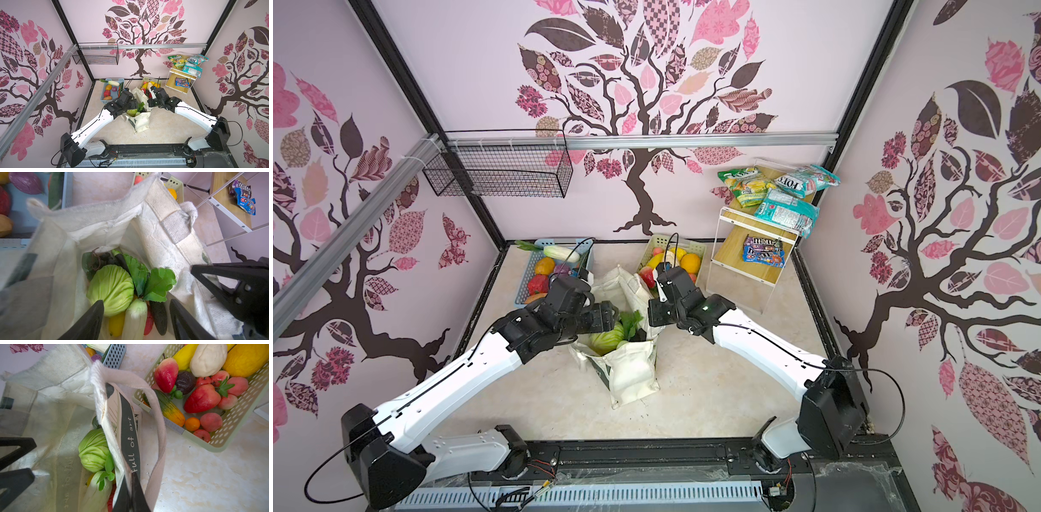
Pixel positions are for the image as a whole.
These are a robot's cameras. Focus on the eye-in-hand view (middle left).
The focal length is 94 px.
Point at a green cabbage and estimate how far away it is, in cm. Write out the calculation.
Position in the image: (110, 289)
Opposite edges: (93, 276), (129, 304)
Size in pixels = √((129 − 93)² + (304 − 276)²) = 46 px
True size ≈ 9.3 cm
Distance from the camera = focal length × true size ÷ size in pixels = 94 × 9.3 ÷ 46 = 19.0 cm
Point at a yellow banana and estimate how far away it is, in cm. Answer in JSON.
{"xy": [116, 326], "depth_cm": 21.0}
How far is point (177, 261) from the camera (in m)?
0.160
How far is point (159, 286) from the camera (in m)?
0.176
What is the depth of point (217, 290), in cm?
13.9
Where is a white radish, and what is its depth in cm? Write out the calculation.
Position in the image: (135, 317)
Opposite edges: (124, 318), (145, 322)
Size in pixels = √((145 − 124)² + (322 − 318)²) = 21 px
True size ≈ 4.6 cm
Distance from the camera = focal length × true size ÷ size in pixels = 94 × 4.6 ÷ 21 = 20.6 cm
